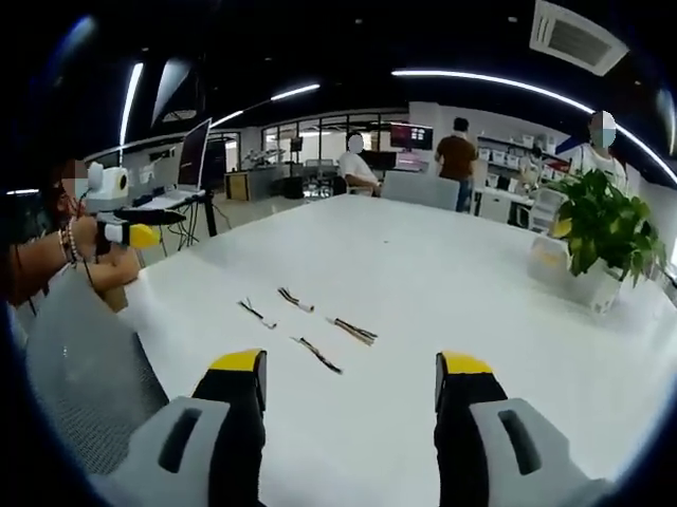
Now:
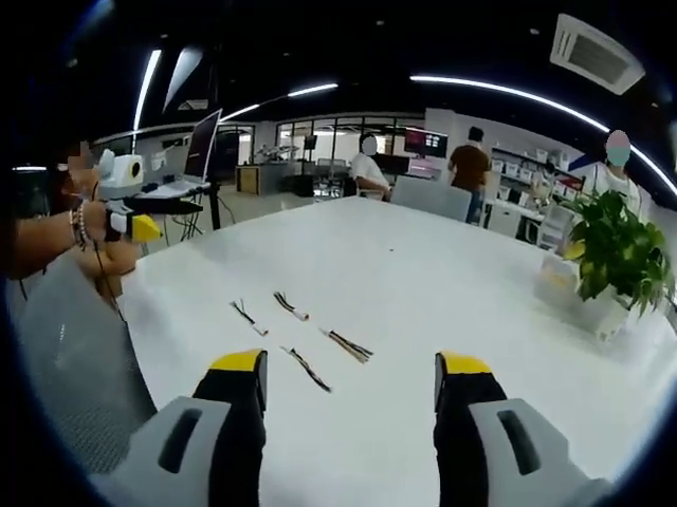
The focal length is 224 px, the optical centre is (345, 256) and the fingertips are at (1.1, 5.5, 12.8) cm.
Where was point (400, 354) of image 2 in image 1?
[403, 336]
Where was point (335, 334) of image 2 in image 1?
[341, 321]
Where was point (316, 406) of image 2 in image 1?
[325, 391]
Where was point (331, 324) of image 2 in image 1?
[336, 313]
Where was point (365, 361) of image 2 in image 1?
[371, 344]
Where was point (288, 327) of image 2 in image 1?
[295, 319]
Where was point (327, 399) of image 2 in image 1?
[335, 384]
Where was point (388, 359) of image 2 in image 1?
[392, 341]
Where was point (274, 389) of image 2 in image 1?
[275, 385]
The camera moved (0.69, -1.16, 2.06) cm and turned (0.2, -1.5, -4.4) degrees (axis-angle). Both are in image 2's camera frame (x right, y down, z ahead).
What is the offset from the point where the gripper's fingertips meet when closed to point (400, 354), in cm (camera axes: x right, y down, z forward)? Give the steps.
Match in image 1: (403, 336)
Lens distortion: too large to triangulate
Estimated depth: about 27.4 cm
Right of the camera: about 7.3 cm
Down from the camera: about 13.2 cm
From the fingertips = (right, down, depth) - fingertips = (7.3, 13.2, 27.4) - (1.1, 5.5, 12.8) = (6.2, 7.7, 14.6) cm
Between the fingers? no
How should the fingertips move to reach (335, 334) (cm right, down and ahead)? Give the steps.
Match in image 1: (341, 321)
Lens distortion: too large to triangulate
Estimated depth: about 29.8 cm
Right of the camera: about -1.5 cm
Down from the camera: about 10.9 cm
From the fingertips = (right, down, depth) - fingertips = (-1.5, 10.9, 29.8) - (1.1, 5.5, 12.8) = (-2.6, 5.4, 17.0) cm
Between the fingers? no
